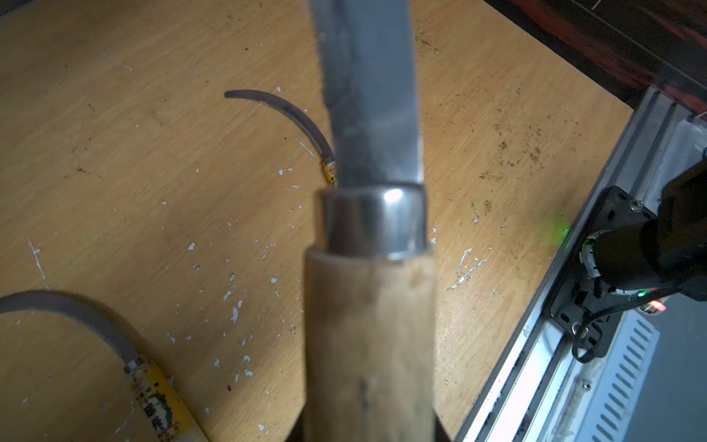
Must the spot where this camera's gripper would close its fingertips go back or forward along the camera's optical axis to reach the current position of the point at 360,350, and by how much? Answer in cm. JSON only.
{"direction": "back", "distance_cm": 4.8}

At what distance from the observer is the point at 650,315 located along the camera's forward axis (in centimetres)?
28.3

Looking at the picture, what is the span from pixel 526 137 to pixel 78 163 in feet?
1.76

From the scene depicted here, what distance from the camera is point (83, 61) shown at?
298mm

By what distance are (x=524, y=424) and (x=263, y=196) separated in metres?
0.34

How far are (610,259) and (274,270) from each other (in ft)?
1.15

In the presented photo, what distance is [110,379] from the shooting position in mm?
218

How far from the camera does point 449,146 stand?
1.063 feet

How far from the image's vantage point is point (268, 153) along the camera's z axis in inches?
11.48

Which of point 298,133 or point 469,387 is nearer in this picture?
point 469,387

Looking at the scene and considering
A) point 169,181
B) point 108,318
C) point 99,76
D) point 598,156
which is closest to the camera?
point 108,318

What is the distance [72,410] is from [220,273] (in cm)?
15.0

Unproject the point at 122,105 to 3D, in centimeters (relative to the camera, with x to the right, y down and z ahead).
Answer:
(-28.0, -13.0, 28.8)

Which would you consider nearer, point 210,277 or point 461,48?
point 210,277

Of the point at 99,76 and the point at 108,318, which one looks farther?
the point at 99,76

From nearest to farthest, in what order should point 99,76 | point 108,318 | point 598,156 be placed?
point 108,318
point 99,76
point 598,156

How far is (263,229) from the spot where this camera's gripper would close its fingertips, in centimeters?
20.7

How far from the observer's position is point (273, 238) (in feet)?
0.87

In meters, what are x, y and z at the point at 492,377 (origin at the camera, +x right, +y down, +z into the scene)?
(0.132, 0.146, 0.252)

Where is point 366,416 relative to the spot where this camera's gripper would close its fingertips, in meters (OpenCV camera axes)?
(0.001, -0.016, -0.048)

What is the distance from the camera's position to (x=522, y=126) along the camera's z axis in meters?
0.35

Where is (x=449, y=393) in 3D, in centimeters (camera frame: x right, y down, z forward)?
(8.5, 15.7, 24.4)

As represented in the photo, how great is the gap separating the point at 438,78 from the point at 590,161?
236mm

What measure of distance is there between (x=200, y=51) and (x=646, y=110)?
646 millimetres

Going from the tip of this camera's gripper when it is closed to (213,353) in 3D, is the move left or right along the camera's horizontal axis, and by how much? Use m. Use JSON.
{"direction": "left", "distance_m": 0.140}

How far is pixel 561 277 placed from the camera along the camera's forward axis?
28.4 cm

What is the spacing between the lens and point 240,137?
29.3cm
